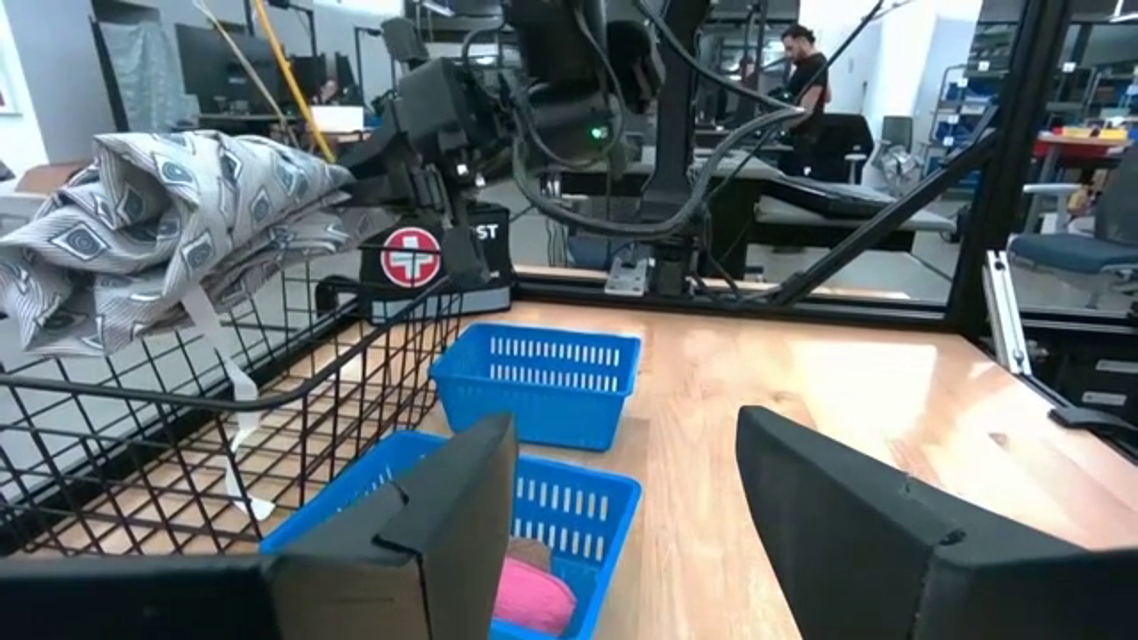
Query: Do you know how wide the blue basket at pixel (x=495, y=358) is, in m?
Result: 0.143 m, roughly.
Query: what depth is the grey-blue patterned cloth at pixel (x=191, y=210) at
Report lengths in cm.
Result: Its depth is about 27.9 cm.
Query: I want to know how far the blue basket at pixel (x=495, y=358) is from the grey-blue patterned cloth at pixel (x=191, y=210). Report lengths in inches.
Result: ~10.9 in
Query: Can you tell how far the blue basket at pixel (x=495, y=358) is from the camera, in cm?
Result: Depth: 51.5 cm.
